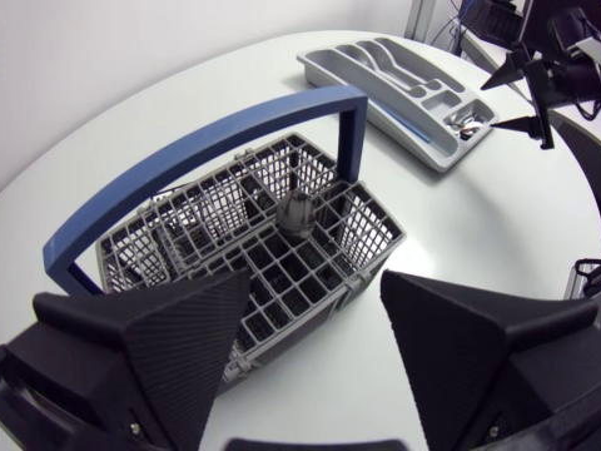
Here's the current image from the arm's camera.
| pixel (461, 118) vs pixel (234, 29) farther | pixel (234, 29) |
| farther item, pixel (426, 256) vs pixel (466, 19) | pixel (466, 19) |
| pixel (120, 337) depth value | 0.040 m |
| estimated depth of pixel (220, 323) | 0.082 m |
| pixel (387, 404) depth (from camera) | 0.242 m |
